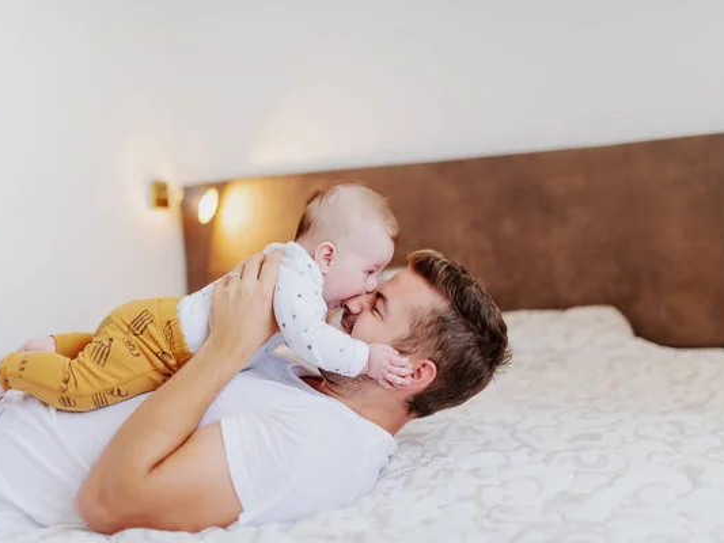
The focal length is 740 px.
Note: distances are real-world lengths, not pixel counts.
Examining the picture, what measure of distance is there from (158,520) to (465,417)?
0.93m

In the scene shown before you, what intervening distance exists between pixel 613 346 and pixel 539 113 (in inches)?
41.1

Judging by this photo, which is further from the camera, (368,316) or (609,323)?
(609,323)

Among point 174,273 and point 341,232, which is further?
point 174,273

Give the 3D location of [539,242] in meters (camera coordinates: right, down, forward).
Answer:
(0.71, -0.12, 2.96)

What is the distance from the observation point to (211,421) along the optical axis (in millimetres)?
1235

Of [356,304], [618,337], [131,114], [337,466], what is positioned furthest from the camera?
[131,114]

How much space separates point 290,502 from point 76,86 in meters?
2.15

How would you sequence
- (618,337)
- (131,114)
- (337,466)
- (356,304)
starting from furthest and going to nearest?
1. (131,114)
2. (618,337)
3. (356,304)
4. (337,466)

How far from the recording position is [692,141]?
2832mm

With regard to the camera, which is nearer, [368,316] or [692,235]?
[368,316]

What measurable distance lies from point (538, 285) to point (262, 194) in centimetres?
126

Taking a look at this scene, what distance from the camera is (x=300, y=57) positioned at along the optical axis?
333 cm

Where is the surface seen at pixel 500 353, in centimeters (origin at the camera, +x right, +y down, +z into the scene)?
(26, 15, 139)

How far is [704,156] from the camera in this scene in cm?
281

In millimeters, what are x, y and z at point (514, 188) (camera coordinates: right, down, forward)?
(612, -336, 2993)

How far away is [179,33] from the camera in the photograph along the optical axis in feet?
11.3

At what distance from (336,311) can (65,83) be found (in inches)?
69.9

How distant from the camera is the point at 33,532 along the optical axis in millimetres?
1138

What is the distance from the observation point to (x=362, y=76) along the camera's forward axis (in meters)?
3.26

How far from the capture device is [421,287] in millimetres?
1381

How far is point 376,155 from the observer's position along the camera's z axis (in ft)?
10.7

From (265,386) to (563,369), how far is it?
1375mm
